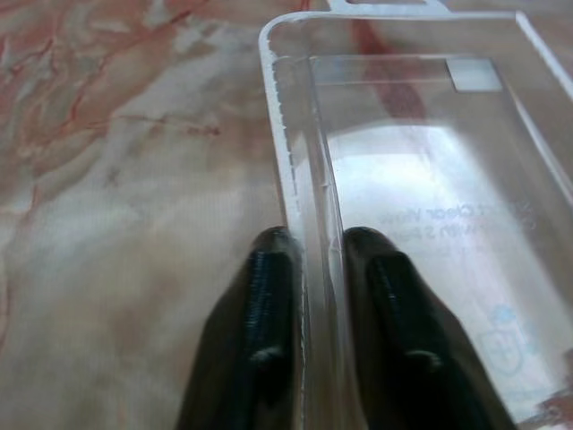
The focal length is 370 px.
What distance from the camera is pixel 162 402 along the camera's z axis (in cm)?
9.4

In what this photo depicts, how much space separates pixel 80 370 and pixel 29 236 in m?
0.051

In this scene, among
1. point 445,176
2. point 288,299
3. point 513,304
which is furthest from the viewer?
point 445,176

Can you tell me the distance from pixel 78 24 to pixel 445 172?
19.0 cm

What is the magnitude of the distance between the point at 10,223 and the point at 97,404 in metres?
0.071

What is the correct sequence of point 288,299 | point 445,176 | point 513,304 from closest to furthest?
point 288,299 < point 513,304 < point 445,176

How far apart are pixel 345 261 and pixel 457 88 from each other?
10.5 cm

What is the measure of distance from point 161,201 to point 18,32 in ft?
0.452

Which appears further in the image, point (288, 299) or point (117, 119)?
point (117, 119)

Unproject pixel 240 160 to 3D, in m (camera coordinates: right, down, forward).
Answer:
(-0.018, -0.019, 0.132)

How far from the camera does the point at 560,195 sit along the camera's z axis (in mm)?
123

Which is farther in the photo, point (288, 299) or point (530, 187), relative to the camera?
point (530, 187)

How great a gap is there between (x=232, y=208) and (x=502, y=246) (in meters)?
0.090

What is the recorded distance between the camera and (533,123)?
0.141m

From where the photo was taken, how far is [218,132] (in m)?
0.140

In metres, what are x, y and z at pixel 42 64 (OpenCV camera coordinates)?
(-0.115, -0.070, 0.167)

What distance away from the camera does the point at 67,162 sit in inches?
5.37

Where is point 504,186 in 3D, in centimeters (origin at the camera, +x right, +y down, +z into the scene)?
(7.7, -1.0, 12.9)

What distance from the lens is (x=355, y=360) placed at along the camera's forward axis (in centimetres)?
7.9

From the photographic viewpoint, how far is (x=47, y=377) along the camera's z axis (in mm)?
98

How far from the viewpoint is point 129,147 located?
0.456ft

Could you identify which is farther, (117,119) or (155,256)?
(117,119)

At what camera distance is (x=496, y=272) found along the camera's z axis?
112 mm
